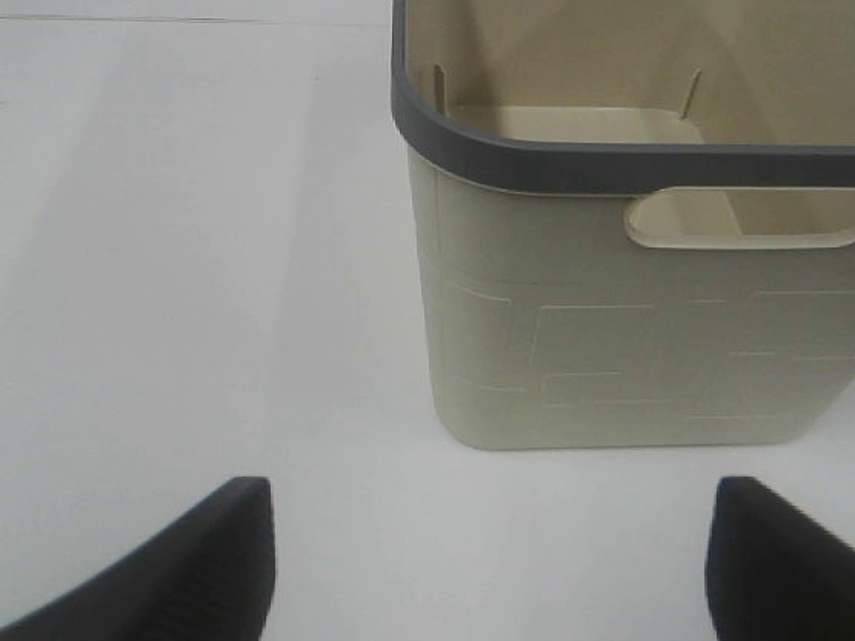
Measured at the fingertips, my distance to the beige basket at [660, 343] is 20.8 cm.
